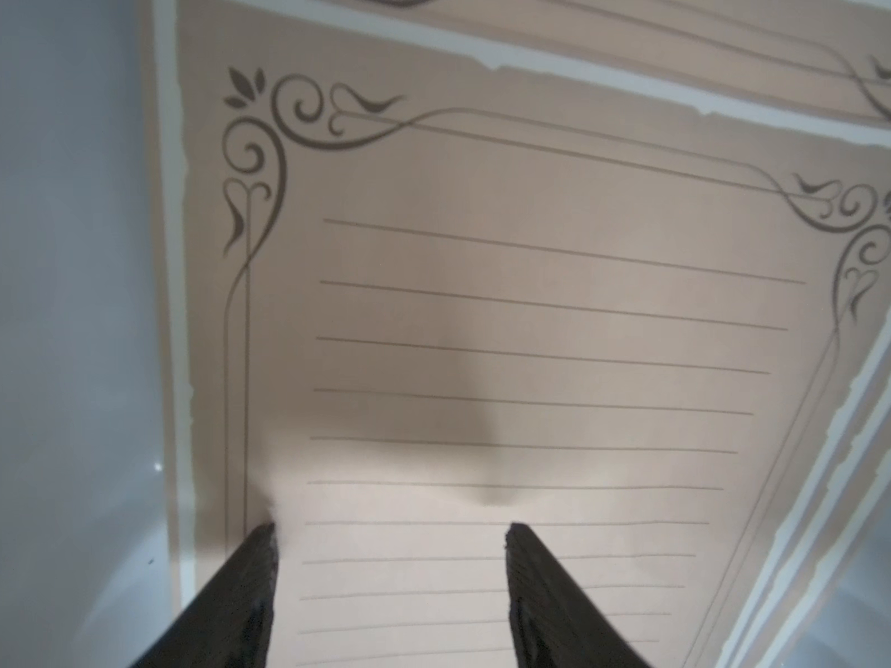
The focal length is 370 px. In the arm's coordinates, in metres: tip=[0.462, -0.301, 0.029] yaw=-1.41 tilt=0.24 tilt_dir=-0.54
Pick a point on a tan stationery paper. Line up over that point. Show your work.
Tan stationery paper: at (540, 298)
Going straight down, the gripper lands at: (386, 517)
Offset right in the picture ~ 0.038 m
Offset up in the picture ~ 0.057 m
Picture right, in the arm's axes = (cos(yaw), sin(yaw)) = (cos(-1.41), sin(-1.41)) = (0.160, -0.987)
Picture up, in the arm's axes = (-sin(yaw), cos(yaw)) = (0.987, 0.160)
Move = offset right * picture right + offset up * picture up = 0.038 * (0.160, -0.987) + 0.057 * (0.987, 0.160) = (0.062, -0.028) m
Target = tip + move = (0.462, -0.301) + (0.062, -0.028) = (0.524, -0.329) m
Distance to move = sqrt(0.062**2 + (-0.028)**2) = 0.068 m
Already lined up (within 0.02 m)? 0.068 >= 0.02, so no
